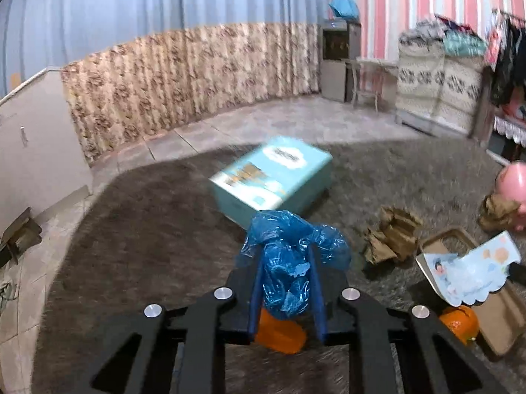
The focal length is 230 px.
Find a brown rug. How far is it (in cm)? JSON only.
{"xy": [144, 240], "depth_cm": 20.9}
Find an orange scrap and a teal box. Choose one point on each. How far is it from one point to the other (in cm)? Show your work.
Orange scrap: pixel (280, 334), depth ≈ 12.6 cm
Teal box: pixel (271, 179), depth ≈ 21.5 cm
Gap in the image plane ≈ 10.2 cm
Depth gap = 21.5 - 12.6 = 8.9 cm
Distance = √(gap in the image plane² + depth gap²) = √(10.2² + 8.9²) = 13.5 cm
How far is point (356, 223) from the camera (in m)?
0.230
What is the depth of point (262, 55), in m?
2.168
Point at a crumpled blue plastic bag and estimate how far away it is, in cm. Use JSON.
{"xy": [292, 255], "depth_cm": 10.9}
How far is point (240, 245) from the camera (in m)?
0.211
